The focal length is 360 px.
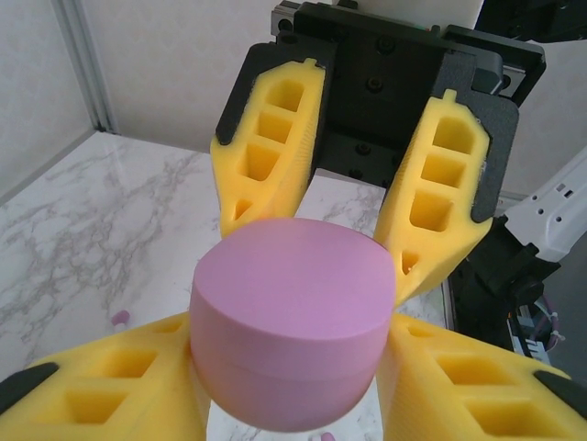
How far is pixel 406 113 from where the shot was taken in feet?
0.446

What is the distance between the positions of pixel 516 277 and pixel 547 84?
1.254ft

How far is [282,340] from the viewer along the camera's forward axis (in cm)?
5.6

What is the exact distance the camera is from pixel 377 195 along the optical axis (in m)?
0.686

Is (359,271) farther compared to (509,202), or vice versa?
(509,202)

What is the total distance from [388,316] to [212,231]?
20.98 inches

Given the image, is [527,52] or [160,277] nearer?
[527,52]

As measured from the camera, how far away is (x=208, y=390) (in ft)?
0.231

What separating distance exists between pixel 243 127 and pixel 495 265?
1.325ft

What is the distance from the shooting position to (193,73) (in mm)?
710

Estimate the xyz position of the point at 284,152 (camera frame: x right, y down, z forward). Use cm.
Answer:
(-0.2, -1.9, 10.4)

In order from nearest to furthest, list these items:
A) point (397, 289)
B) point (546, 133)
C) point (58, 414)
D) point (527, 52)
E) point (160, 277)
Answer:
point (58, 414), point (397, 289), point (527, 52), point (160, 277), point (546, 133)

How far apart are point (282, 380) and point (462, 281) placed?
1.674 ft

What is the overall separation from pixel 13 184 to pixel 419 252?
752 millimetres

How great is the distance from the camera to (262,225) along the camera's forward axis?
87 mm

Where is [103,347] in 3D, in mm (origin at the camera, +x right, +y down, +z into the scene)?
(-36, 24, 68)

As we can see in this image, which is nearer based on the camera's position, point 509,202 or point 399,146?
point 399,146

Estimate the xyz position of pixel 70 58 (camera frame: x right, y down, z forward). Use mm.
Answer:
(-436, -319, 703)

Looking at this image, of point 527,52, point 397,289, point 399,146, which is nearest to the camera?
point 397,289

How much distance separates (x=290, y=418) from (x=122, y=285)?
19.14 inches

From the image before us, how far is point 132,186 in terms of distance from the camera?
2.107 ft

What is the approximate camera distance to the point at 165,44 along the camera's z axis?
683mm

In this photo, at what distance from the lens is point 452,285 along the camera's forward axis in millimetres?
525
